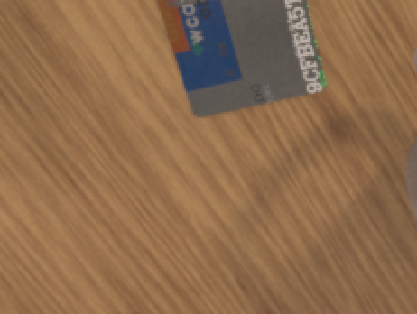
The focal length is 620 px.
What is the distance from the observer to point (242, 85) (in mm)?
241

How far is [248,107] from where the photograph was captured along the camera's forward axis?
24.5 cm

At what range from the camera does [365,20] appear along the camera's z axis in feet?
0.736

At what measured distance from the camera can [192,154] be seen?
0.257 metres

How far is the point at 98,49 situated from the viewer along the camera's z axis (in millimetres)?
245

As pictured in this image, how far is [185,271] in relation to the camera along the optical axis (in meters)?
0.280

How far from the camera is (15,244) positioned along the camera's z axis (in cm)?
28.6
